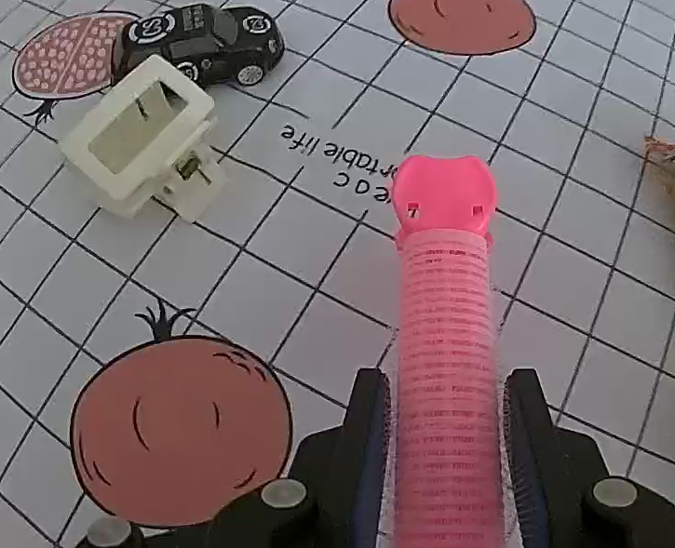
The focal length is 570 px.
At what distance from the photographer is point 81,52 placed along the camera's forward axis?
0.784ft

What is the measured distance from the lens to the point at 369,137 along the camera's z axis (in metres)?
0.215

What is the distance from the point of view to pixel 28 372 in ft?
0.575

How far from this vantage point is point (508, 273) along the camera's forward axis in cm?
19.1

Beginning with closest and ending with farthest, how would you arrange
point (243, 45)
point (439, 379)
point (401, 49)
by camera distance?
point (439, 379), point (243, 45), point (401, 49)

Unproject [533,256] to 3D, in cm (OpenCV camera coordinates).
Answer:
(6.9, -0.6, 19.3)

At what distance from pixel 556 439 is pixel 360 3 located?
0.227 m

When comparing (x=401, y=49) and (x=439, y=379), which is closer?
(x=439, y=379)

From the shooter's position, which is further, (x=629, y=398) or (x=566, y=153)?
(x=566, y=153)

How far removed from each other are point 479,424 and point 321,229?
0.347 ft

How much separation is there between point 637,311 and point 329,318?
10.8cm

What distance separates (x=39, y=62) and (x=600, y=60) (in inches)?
10.63

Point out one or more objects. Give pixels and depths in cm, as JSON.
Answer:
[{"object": "black toy car", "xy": [207, 44], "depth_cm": 20.7}, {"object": "pink hair roller", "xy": [446, 374], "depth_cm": 11.2}, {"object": "cream plastic buckle", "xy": [141, 137], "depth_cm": 19.1}]

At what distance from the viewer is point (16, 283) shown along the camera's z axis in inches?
7.45

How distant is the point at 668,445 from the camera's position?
16.2 centimetres

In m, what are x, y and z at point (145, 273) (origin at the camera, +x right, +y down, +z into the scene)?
(-0.067, 0.000, 0.191)

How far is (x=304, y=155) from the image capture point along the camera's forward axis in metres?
0.211

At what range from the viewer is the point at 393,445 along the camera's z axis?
0.119 meters
